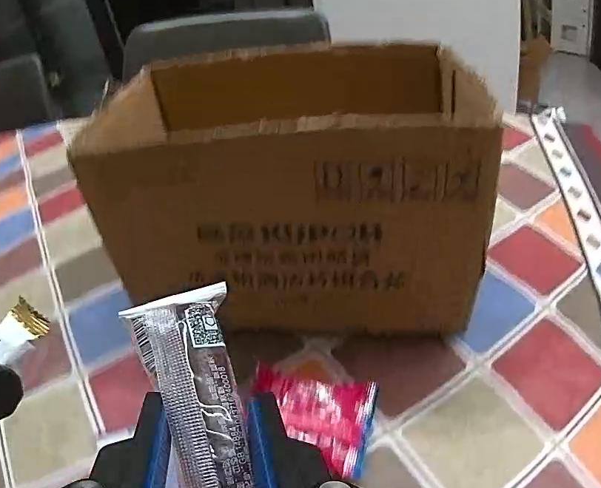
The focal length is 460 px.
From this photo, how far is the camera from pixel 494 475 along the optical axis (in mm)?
215

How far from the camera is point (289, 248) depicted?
248mm

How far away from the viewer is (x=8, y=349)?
112mm

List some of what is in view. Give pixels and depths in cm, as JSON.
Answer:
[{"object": "long dark snack bar", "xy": [202, 421], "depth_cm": 10.3}, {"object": "pink snack packet", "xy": [320, 418], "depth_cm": 23.4}]

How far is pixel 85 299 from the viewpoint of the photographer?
35.0 centimetres

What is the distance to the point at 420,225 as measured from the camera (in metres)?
0.23

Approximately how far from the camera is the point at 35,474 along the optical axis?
23.0cm

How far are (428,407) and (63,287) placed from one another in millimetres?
314

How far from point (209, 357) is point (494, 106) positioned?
0.18m

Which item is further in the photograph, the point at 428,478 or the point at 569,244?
the point at 569,244

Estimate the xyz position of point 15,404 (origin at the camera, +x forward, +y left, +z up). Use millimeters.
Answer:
(112, 85, -49)

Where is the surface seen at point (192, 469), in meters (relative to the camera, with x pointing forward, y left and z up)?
(0.097, 0.024, -0.054)

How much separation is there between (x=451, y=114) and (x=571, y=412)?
21.0 centimetres

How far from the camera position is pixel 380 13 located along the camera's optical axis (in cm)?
114.5

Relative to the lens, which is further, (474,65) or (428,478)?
(474,65)

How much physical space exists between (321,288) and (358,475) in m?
0.11

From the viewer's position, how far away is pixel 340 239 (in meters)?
0.24

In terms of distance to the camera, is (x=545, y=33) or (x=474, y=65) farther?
(x=545, y=33)
